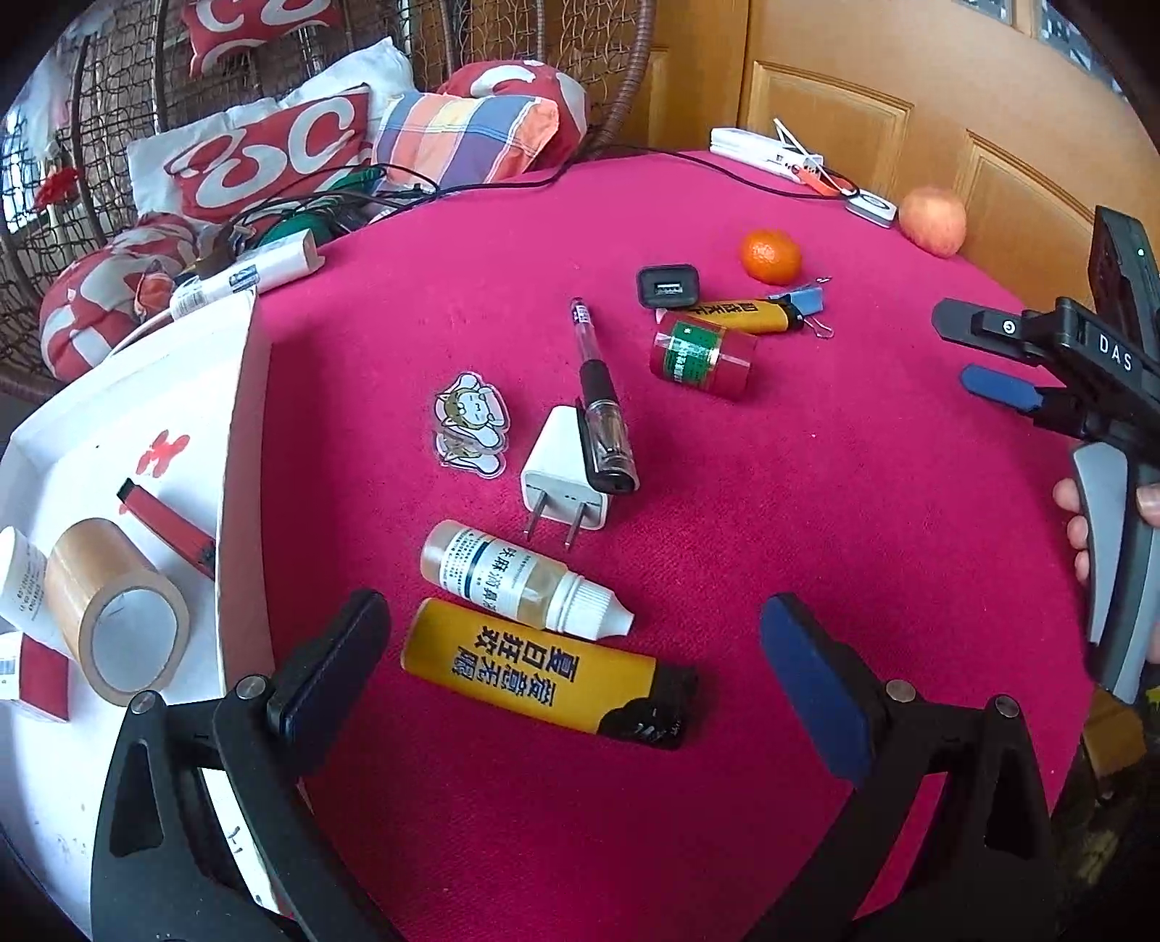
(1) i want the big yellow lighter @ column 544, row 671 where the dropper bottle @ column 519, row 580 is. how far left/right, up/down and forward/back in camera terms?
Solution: 0.7 cm left, then 2.2 cm up, then 0.9 cm forward
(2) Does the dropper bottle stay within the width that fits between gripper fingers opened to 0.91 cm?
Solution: No
